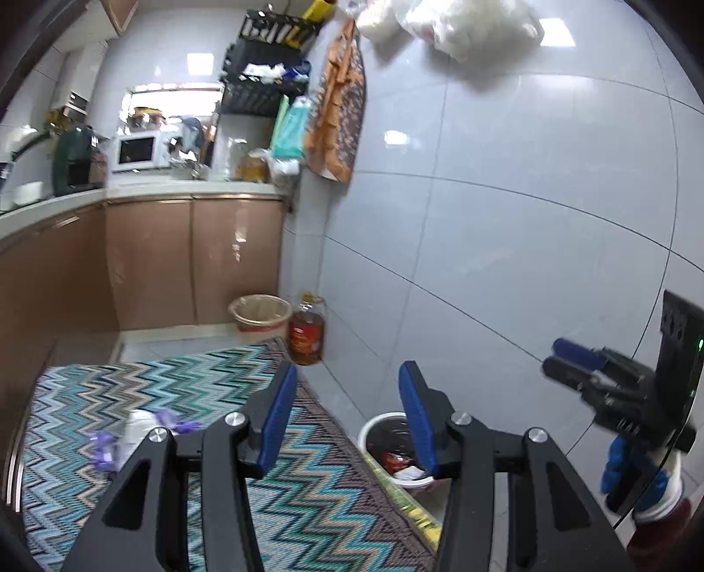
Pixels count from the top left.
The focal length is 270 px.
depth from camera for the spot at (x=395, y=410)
Roughly 86.2 cm from the viewpoint.
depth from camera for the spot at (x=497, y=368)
Roughly 52.4 cm from the viewpoint.
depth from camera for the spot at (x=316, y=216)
Roughly 117.4 cm from the viewpoint.
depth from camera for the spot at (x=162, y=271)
Roughly 107.1 cm from the viewpoint.
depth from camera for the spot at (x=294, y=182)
Roughly 111.3 cm from the viewpoint.
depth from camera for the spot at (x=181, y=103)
Roughly 119.4 cm from the viewpoint.
